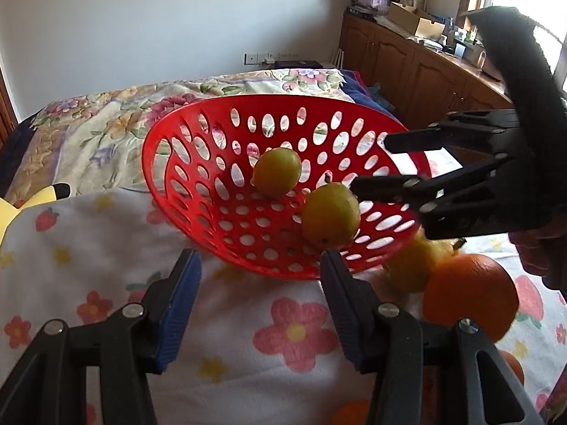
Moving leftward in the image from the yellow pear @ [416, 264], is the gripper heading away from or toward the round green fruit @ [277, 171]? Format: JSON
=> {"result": "toward"}
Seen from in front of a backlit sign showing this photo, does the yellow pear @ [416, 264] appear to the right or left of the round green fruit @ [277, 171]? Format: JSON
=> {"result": "right"}
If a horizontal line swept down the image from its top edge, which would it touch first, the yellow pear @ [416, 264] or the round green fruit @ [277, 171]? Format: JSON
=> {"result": "the round green fruit"}
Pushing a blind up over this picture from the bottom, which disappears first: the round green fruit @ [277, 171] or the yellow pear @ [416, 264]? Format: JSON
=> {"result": "the yellow pear"}
